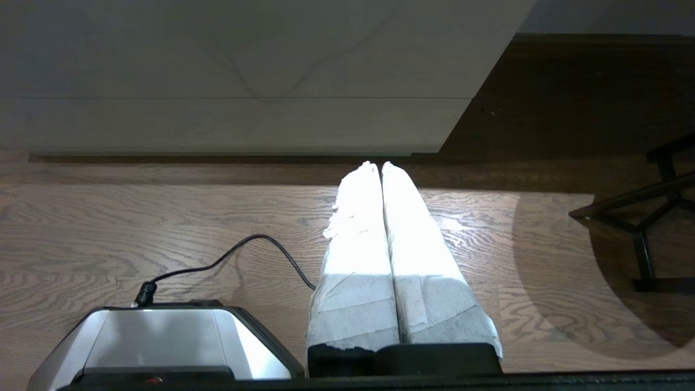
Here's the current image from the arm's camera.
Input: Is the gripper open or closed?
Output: The gripper is closed.
Input: Estimate the distance between the camera and the black stand at (645, 217). (in centimetres) Answer in a sentence.
Output: The camera is separated from the black stand at (645, 217) by 84.6 cm.
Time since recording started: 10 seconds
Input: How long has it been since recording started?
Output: 10 seconds
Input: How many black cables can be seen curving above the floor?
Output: There is one black cable.
Input: Calculate the distance from the black stand at (645, 217) to the spot at pixel (74, 50). (in centimetres) Answer in a sentence.
Output: The spot at pixel (74, 50) lies at a distance from the black stand at (645, 217) of about 119.9 cm.
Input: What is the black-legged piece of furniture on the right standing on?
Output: The wooden floor
Input: does the camera sit more than 50 cm from the spot at pixel (641, 130)
Output: yes
Input: depth of the spot at pixel (112, 123)
(in centimetres) Answer in a sentence.
Output: The range from the camera to the spot at pixel (112, 123) is 69.3 cm.
